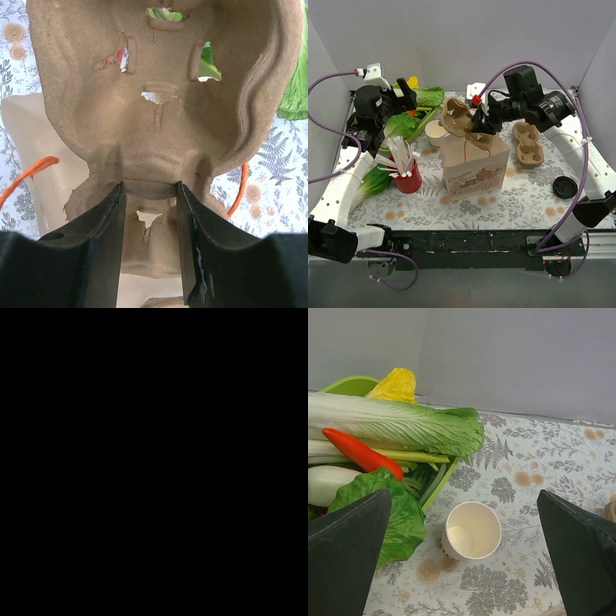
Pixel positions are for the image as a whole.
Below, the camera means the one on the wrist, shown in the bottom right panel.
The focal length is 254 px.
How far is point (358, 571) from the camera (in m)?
0.11
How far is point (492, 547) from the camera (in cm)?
38.3
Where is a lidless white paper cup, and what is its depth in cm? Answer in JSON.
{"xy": [472, 531], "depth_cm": 47.1}
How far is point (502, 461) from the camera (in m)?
0.59
